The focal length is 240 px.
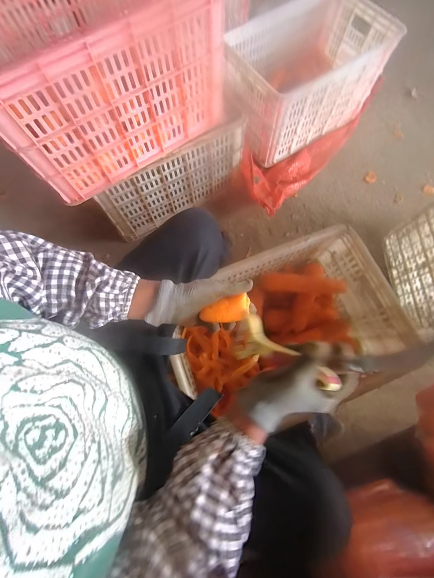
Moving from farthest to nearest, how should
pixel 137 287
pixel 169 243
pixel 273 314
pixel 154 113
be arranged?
pixel 273 314 → pixel 154 113 → pixel 169 243 → pixel 137 287

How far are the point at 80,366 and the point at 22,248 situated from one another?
0.144 meters

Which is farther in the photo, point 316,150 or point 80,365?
point 316,150

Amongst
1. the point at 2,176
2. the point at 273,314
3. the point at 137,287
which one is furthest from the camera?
the point at 2,176

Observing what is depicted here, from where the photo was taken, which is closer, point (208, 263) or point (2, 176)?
point (208, 263)

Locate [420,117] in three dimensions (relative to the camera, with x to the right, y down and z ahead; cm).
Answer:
(78.7, -67.2, 92.6)

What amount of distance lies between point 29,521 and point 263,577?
0.465 meters

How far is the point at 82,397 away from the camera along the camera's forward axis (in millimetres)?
238

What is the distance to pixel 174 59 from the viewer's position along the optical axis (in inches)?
17.63

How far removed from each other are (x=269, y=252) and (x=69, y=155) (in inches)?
18.53

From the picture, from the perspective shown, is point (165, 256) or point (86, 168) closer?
point (165, 256)

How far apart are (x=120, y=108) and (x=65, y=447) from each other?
55.1 centimetres

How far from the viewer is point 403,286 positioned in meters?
0.751

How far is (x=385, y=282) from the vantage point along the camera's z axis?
0.526 metres

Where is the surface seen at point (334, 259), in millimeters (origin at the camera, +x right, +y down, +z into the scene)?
(320, -85, 665)

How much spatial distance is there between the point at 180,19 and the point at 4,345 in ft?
1.826

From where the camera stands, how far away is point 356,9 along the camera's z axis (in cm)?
75.3

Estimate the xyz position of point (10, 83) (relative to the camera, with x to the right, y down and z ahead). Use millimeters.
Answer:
(-302, -302, 338)

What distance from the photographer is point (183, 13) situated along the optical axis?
391mm

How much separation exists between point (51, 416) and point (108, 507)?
0.290ft

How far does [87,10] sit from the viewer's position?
536 millimetres

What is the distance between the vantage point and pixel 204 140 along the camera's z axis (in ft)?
2.099

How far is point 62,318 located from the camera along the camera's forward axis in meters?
0.300
